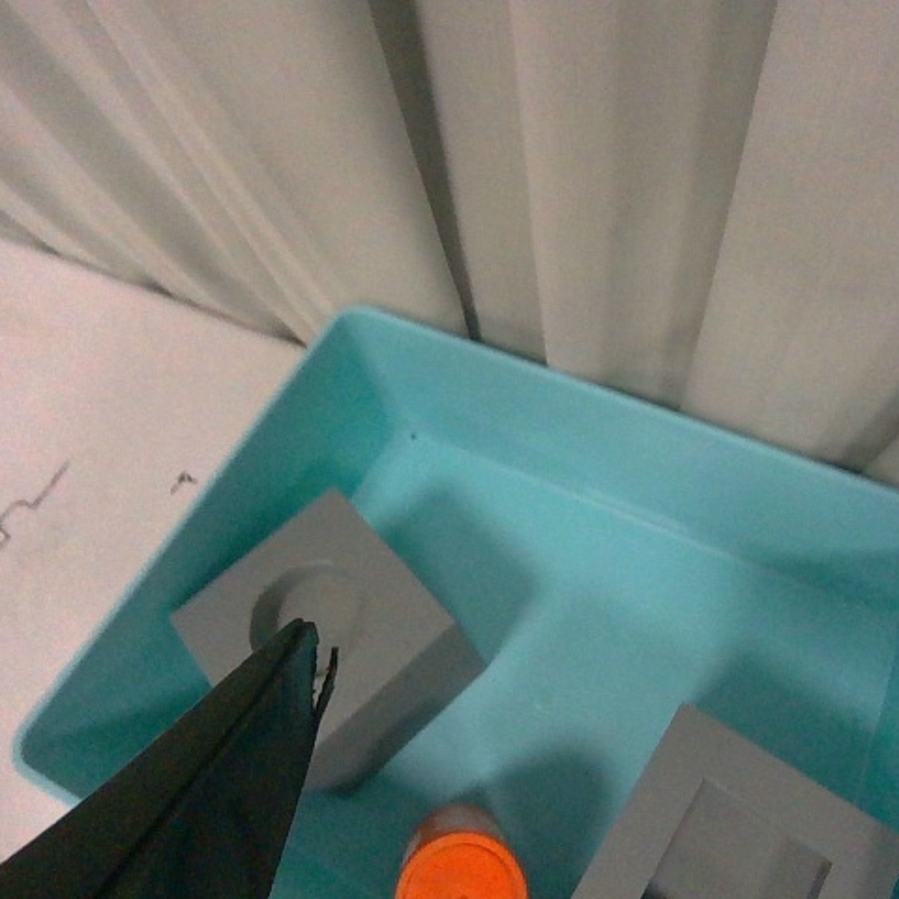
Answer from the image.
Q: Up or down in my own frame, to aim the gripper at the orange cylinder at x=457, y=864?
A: Down.
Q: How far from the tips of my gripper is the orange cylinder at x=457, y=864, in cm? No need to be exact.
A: 21 cm.
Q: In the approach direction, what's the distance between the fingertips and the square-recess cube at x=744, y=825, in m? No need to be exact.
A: 0.09 m.
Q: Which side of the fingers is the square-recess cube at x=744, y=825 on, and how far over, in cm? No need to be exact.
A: Right: 7 cm.
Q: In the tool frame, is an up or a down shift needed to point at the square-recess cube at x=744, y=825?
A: Down.
